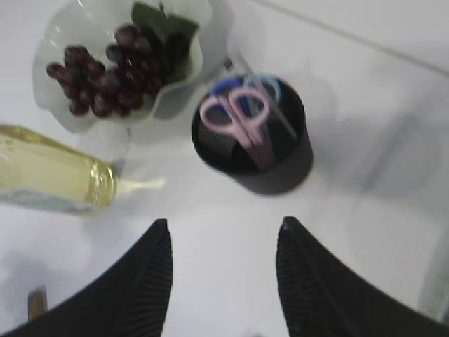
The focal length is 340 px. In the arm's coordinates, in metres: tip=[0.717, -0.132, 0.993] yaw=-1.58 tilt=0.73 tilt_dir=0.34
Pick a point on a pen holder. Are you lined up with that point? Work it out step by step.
Pen holder: pixel (279, 177)
Where the gripper would land, going straight down: (286, 237)
Error right in the picture ≈ 0.004 m
Error up in the picture ≈ 0.044 m
Picture right, in the arm's axes = (cos(yaw), sin(yaw)) = (cos(-1.58), sin(-1.58)) = (-0.009, -1.000)
Picture up, in the arm's axes = (-sin(yaw), cos(yaw)) = (1.000, -0.009)
Move = error right × picture right + error up × picture up = 0.004 × (-0.009, -1.000) + 0.044 × (1.000, -0.009) = (0.044, -0.004) m
New position = tip + move = (0.717, -0.132) + (0.044, -0.004) = (0.761, -0.136) m
Distance to move = √(0.044² + (-0.004)²) = 0.044 m
Lined up (within 0.02 m)? 0.044 ≥ 0.02, so no
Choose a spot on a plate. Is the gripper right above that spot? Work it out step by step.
Plate: pixel (59, 42)
Where the gripper would land, going straight down: (286, 237)
Error right in the picture ≈ -0.264 m
Error up in the picture ≈ 0.241 m
Picture right, in the arm's axes = (cos(yaw), sin(yaw)) = (cos(-1.58), sin(-1.58)) = (-0.009, -1.000)
Picture up, in the arm's axes = (-sin(yaw), cos(yaw)) = (1.000, -0.009)
Move = error right × picture right + error up × picture up = -0.264 × (-0.009, -1.000) + 0.241 × (1.000, -0.009) = (0.243, 0.262) m
New position = tip + move = (0.717, -0.132) + (0.243, 0.262) = (0.960, 0.130) m
Distance to move = √(0.243² + 0.262²) = 0.357 m
Lined up (within 0.02 m)? 0.357 ≥ 0.02, so no
